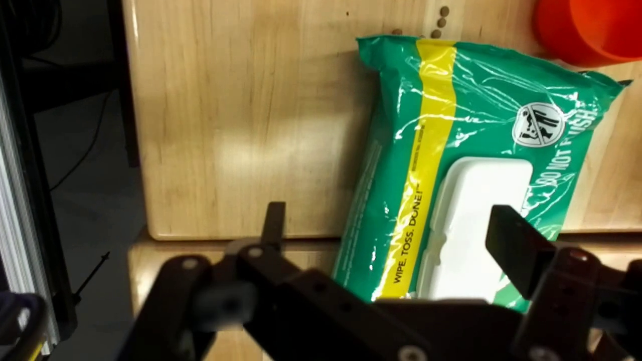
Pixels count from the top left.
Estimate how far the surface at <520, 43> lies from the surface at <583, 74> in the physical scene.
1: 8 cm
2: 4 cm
2
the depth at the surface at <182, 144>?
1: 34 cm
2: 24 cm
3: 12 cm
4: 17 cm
2
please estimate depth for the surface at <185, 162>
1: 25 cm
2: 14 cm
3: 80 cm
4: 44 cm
1
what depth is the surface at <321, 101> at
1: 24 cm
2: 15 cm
1
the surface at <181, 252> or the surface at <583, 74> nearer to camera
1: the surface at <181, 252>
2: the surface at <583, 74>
2
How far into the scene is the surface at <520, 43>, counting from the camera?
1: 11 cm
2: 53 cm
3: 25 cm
3
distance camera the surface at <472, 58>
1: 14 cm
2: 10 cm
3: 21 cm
3
